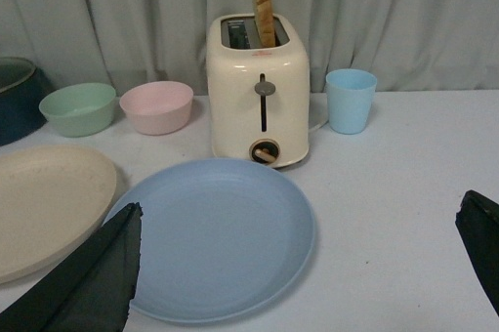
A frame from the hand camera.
Relative to the jaws and in their own frame, the blue plate at column 218, row 234 is 46 millimetres left, 256 millimetres down and 230 millimetres forward.
